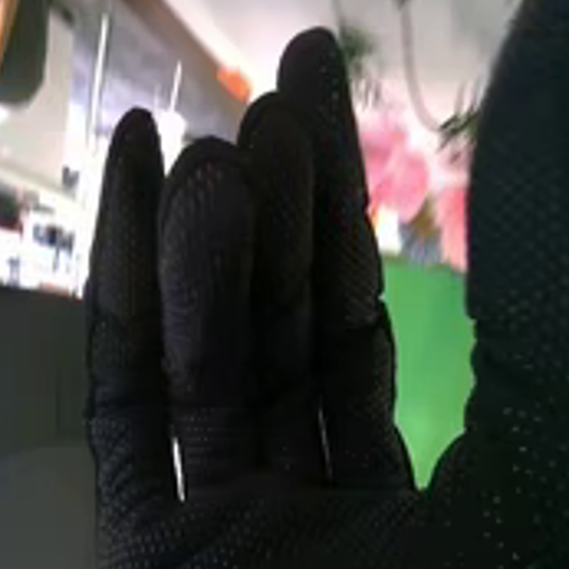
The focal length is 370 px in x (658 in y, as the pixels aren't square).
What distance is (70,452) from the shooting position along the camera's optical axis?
66.2cm

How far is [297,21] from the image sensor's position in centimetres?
14.9

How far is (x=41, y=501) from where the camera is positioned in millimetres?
611

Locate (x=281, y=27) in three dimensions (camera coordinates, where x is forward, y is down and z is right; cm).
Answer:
(15.5, -6.0, -0.2)

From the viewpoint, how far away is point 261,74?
18.4 centimetres

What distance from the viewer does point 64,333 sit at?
0.657 m

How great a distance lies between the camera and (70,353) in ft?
2.185

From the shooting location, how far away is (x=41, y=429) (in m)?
0.612

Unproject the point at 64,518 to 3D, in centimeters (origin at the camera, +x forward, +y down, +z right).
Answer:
(65.1, 23.8, -39.9)

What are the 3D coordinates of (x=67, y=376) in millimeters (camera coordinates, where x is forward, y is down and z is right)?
(659, 95, -397)

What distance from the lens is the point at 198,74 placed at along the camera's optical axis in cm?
19.2

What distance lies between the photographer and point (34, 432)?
603 mm
